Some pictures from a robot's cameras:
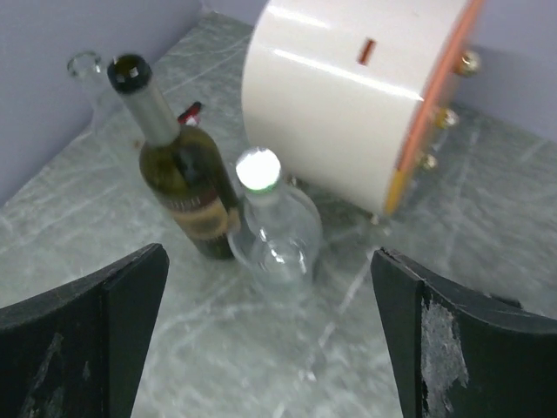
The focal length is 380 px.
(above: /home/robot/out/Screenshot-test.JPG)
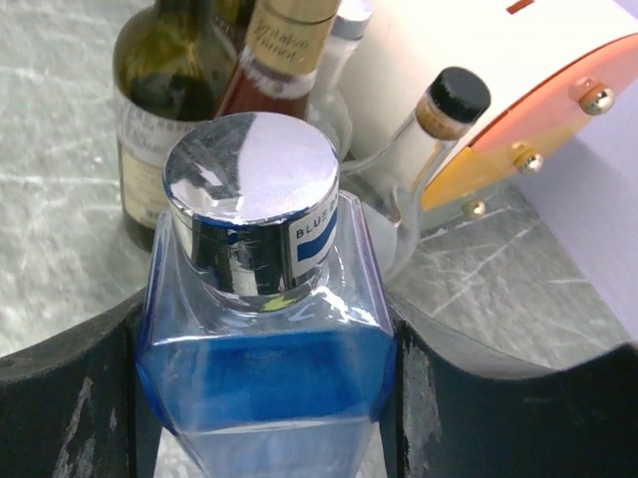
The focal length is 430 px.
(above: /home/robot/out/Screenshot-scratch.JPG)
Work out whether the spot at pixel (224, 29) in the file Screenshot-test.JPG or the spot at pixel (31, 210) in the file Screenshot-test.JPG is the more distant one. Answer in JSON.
{"estimate": "spot at pixel (224, 29) in the file Screenshot-test.JPG"}
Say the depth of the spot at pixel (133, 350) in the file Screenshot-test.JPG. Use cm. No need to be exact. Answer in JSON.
{"estimate_cm": 12}
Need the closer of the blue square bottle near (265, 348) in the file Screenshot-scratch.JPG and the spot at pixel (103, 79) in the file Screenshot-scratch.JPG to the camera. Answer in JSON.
{"estimate": "blue square bottle near (265, 348) in the file Screenshot-scratch.JPG"}
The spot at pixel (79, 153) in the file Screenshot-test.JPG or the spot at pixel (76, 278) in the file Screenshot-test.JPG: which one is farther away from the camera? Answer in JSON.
{"estimate": "spot at pixel (79, 153) in the file Screenshot-test.JPG"}
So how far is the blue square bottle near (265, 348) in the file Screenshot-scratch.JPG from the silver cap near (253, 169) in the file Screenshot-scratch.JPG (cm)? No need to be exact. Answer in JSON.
{"estimate_cm": 4}
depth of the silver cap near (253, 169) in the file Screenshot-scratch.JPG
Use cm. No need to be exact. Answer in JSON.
{"estimate_cm": 8}
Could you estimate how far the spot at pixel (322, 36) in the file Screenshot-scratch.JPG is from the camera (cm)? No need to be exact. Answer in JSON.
{"estimate_cm": 15}
